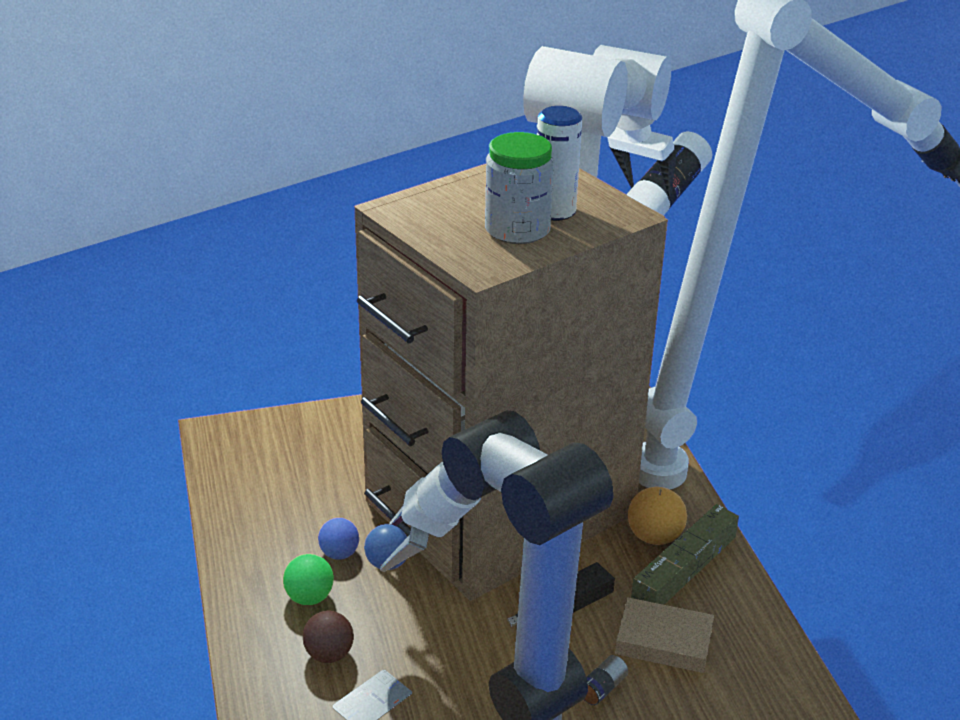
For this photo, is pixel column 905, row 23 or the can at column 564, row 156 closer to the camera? the can at column 564, row 156
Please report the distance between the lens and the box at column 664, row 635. around 1.71 m
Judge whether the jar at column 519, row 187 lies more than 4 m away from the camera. no
